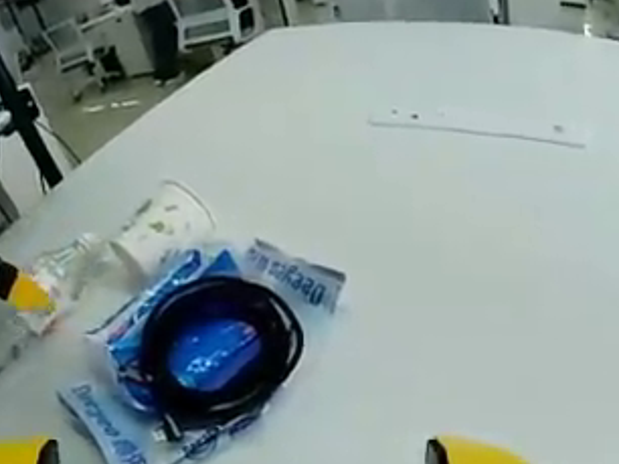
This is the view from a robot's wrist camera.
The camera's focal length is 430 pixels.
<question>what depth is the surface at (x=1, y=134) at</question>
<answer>Roughly 49.2 centimeters.</answer>
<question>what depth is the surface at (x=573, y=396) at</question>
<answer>Roughly 23.0 centimeters.</answer>
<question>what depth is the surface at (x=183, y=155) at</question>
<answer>Roughly 58.2 centimeters.</answer>
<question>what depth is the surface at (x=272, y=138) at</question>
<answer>Roughly 56.7 centimeters.</answer>
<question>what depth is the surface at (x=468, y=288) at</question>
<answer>Roughly 31.8 centimeters.</answer>
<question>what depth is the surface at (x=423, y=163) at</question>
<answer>Roughly 46.4 centimeters.</answer>
